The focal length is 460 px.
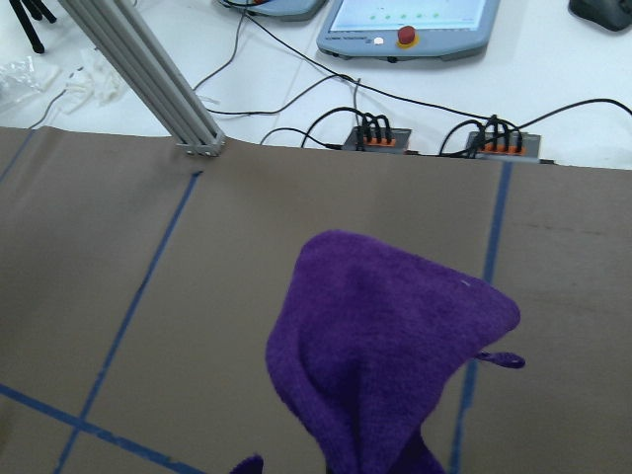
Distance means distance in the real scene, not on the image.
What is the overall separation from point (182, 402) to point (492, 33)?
713 mm

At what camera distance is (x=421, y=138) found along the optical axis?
0.689 meters

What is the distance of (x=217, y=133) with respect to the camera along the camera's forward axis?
24.56 inches

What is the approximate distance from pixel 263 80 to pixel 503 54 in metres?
0.422

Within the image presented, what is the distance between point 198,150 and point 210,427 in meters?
0.369

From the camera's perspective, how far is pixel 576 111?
2.064 ft

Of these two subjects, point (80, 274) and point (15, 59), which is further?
point (15, 59)

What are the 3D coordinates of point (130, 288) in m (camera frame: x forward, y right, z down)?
(0.581, -0.237, 0.068)

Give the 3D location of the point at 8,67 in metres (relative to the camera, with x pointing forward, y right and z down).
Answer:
(1.169, -0.795, -0.433)

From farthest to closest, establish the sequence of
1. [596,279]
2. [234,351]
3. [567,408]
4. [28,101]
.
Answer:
[28,101], [234,351], [596,279], [567,408]

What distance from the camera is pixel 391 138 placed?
26.00 inches

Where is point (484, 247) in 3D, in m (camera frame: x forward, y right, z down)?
(0.467, 0.171, 0.012)

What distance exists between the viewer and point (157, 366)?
0.515m

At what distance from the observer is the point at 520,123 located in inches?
25.48

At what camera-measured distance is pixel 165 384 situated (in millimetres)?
501

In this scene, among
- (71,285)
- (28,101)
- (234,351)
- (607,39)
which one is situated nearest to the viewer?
(234,351)

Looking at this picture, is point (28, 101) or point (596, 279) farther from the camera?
point (28, 101)

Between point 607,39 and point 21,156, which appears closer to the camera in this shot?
point 607,39

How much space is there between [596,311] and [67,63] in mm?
1203

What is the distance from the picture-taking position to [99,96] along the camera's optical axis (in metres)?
0.991

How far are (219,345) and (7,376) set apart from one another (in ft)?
0.971

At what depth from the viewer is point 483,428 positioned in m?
0.391

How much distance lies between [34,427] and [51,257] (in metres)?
0.236
